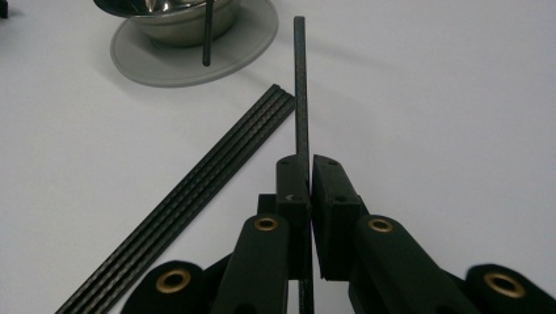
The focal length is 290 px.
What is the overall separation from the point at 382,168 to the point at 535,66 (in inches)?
5.95

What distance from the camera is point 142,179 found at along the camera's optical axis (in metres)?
0.18

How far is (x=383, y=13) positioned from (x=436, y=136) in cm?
14.5

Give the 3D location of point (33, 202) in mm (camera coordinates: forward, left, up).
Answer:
(183, 158, -29)

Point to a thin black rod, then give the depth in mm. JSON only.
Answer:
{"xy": [300, 79], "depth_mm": 128}

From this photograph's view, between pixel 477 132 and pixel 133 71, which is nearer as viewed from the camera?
pixel 477 132

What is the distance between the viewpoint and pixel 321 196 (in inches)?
3.10

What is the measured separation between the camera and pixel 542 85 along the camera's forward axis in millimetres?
198

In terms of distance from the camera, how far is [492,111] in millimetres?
190

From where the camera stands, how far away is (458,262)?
141 mm

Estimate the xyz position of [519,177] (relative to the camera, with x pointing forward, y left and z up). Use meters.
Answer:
(0.163, -0.140, -0.012)

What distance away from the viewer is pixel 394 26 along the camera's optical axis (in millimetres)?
251

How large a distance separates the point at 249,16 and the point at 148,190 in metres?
0.19

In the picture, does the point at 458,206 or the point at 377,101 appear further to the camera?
the point at 377,101

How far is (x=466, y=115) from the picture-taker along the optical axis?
19.0cm

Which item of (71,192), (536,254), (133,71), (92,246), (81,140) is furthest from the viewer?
(133,71)

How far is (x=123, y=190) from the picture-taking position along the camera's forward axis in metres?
0.18

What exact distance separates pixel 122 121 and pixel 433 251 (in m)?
0.22
